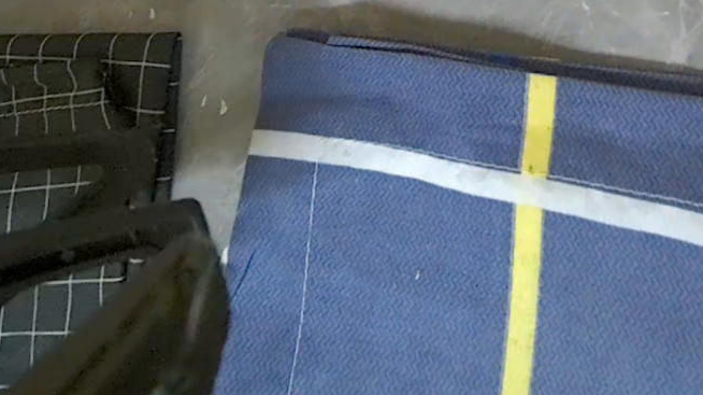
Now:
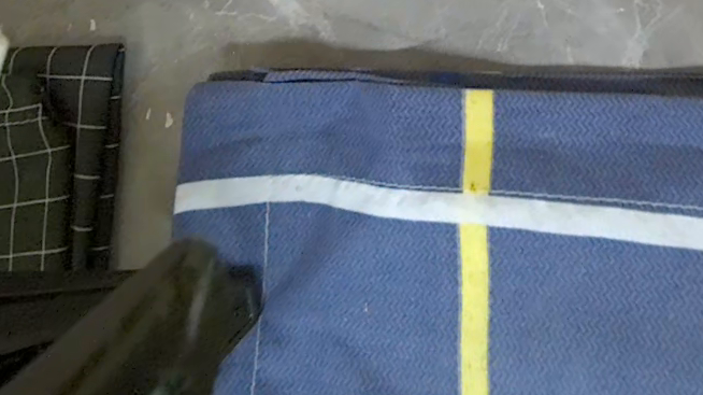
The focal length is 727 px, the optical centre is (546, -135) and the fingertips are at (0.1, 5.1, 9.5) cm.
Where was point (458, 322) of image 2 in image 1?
[507, 299]
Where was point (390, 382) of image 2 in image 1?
[435, 349]
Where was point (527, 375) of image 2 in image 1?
[573, 357]
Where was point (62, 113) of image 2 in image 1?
[124, 97]
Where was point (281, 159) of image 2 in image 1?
[335, 122]
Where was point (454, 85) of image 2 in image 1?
[517, 68]
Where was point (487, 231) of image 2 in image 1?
[542, 214]
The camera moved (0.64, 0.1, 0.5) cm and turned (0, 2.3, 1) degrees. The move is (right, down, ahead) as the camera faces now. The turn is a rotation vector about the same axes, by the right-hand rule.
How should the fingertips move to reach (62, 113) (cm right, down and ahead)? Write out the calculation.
In image 1: (124, 97)
Lens distortion: small
With the camera's turn undone = (124, 97) rotated by (0, -2.3, -1) degrees = (88, 110)
Shift in x = 88 − 62 = 26 px
Pixels from centre = 88 − 546 = -458 px
Depth = (focal length × move right − pixels from centre × move ahead) ÷ shift = (727 × 0.64 − (-458) × 0.5) ÷ 26 = (465.28 − (-229)) ÷ 26 = 694.28 ÷ 26 = 26.7 cm
Right of the camera ≈ -17.9 cm
Down from the camera ≈ 8.5 cm
From the fingertips = (right, down, depth) − fingertips = (-17.9, 8.5, 26.7) − (0.1, 5.1, 9.5) = (-18.0, 3.4, 17.2) cm
Between the fingers? no
